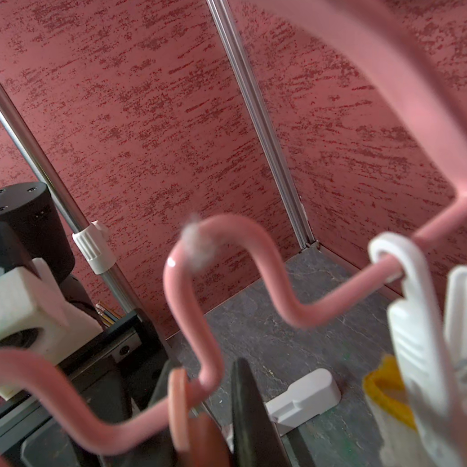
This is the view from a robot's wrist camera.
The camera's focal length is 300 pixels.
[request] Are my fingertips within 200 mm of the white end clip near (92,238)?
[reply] no
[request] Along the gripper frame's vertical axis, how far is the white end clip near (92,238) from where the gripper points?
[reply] 90 mm down
